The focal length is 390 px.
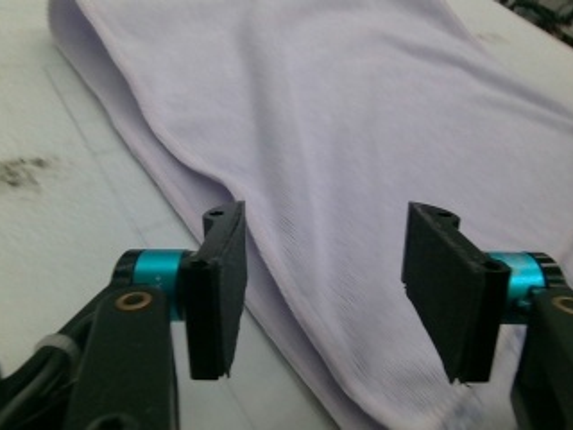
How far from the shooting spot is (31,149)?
0.165 m

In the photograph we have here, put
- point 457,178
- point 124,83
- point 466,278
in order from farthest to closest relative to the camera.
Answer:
point 457,178
point 124,83
point 466,278

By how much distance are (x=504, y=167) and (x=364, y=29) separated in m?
0.177

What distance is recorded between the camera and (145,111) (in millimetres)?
197

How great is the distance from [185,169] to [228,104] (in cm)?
5.8

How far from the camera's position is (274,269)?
0.508 ft

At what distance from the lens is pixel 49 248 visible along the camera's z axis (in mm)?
140

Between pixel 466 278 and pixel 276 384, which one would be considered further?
pixel 276 384

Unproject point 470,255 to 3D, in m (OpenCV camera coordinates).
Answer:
(0.036, 0.008, 0.076)

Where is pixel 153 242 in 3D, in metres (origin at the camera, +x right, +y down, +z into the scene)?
(-0.052, 0.011, 0.152)

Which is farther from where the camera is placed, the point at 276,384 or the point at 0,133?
the point at 0,133

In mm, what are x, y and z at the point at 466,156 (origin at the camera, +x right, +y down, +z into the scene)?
(118, -38, 254)

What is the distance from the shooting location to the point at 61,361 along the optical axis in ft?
0.199

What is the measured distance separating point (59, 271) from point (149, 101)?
10.6cm

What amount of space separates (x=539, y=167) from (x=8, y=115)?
0.321 m

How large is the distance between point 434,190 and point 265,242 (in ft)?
0.366

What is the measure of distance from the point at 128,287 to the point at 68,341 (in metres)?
0.012

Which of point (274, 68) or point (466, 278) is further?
point (274, 68)

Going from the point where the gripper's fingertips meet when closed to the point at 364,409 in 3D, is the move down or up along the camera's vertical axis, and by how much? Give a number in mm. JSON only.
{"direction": "down", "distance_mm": 58}

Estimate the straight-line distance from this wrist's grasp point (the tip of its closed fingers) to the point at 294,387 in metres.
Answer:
0.055

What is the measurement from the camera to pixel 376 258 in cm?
17.6

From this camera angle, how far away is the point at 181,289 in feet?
0.249

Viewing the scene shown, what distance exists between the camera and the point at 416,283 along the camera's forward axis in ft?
0.317

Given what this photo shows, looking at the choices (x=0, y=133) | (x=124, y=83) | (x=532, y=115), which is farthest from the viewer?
(x=532, y=115)

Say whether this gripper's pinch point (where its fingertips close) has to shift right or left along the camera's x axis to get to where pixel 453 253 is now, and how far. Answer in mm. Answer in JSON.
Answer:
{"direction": "right", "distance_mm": 24}

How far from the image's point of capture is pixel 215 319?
7.3 centimetres

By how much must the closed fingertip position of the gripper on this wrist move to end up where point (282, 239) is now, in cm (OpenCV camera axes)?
(-1.2, 0.3, 5.5)
